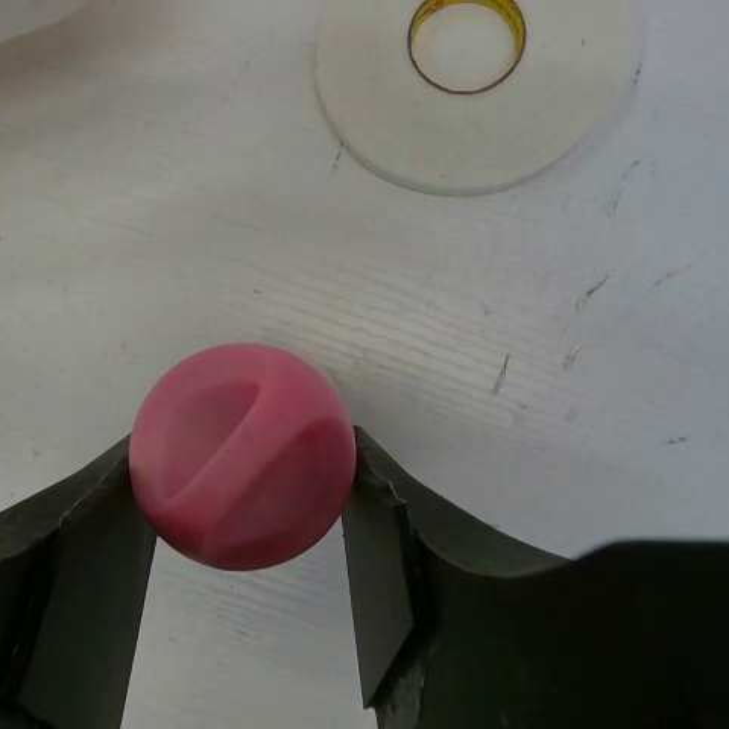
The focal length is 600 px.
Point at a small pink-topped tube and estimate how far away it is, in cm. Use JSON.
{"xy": [243, 476], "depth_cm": 11.1}
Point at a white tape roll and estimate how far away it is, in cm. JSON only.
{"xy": [474, 75], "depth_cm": 21.7}
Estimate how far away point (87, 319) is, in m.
0.24
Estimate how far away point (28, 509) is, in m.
0.09
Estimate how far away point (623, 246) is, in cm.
21.1
